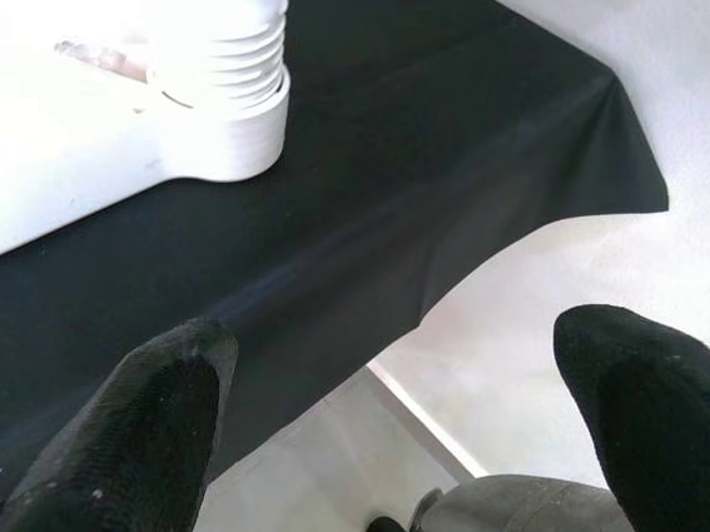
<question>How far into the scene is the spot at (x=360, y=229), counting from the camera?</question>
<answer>That's 25.8 cm.</answer>
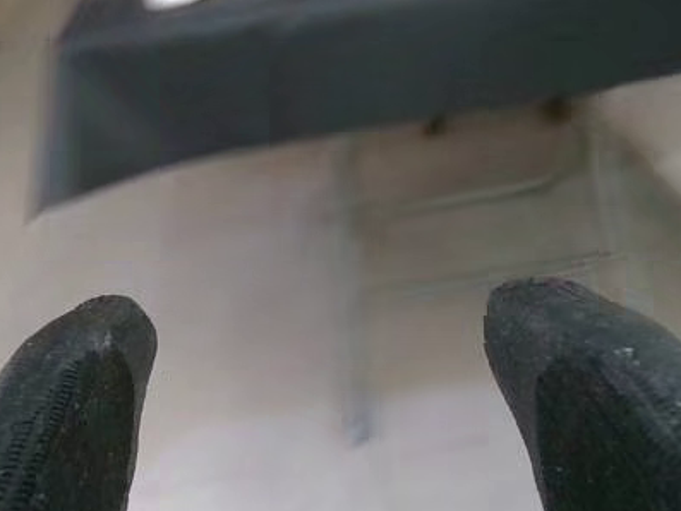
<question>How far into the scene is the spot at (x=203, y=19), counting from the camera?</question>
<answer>That's 49.8 cm.</answer>
